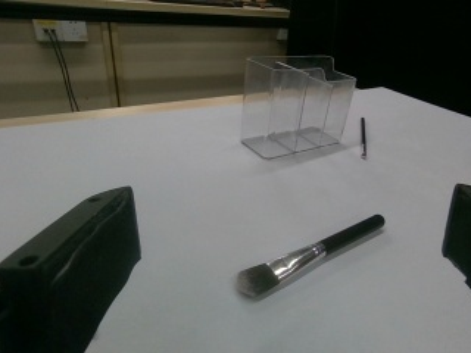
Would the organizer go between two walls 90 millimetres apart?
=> No
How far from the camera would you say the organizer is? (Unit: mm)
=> Roughly 337 millimetres
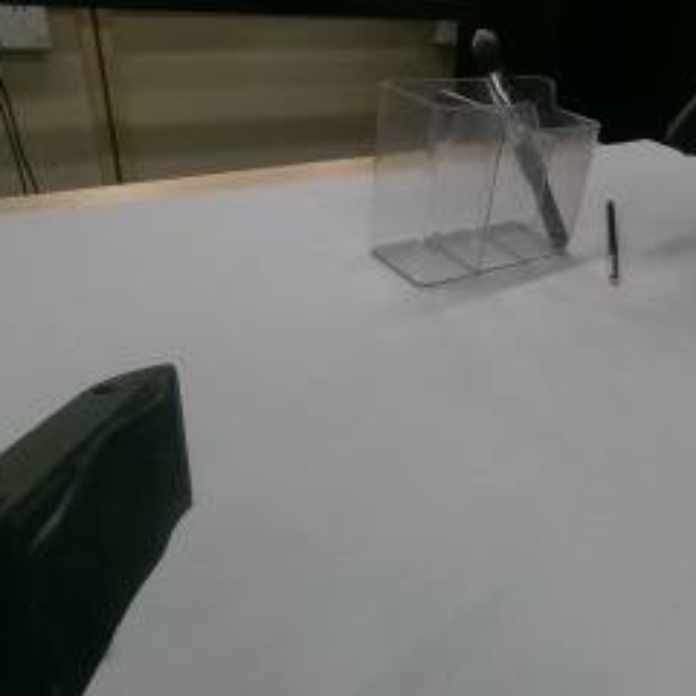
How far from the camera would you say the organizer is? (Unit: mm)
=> Roughly 336 millimetres
